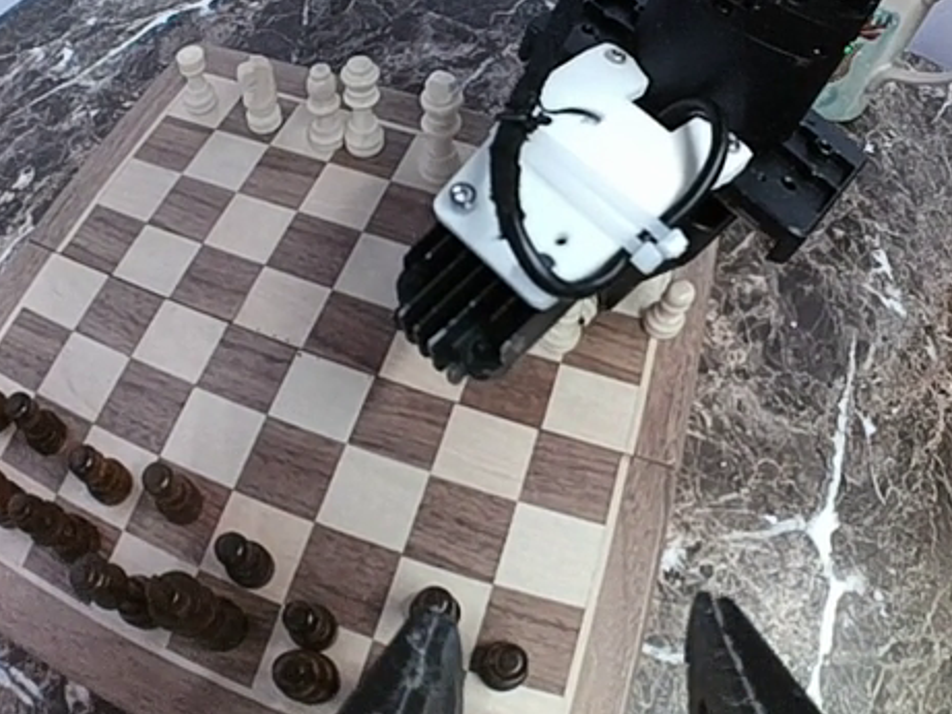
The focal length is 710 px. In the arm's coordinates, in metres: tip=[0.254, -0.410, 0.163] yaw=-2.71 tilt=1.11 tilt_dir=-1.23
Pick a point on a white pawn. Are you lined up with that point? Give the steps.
White pawn: pixel (362, 137)
Spot straight below the gripper: (501, 691)
Error right in the picture ≈ -0.070 m
Error up in the picture ≈ 0.213 m
Picture right, in the arm's axes = (cos(yaw), sin(yaw)) = (cos(-2.71), sin(-2.71)) = (-0.908, -0.418)
Picture up, in the arm's axes = (-sin(yaw), cos(yaw)) = (0.418, -0.908)
Move = error right * picture right + error up * picture up = -0.070 * (-0.908, -0.418) + 0.213 * (0.418, -0.908) = (0.153, -0.164) m
New position = tip + move = (0.254, -0.410) + (0.153, -0.164) = (0.407, -0.574) m
Length of the move = sqrt(0.153^2 + (-0.164)^2) = 0.224 m
Lined up (within 0.02 m)? 0.224 >= 0.02, so no
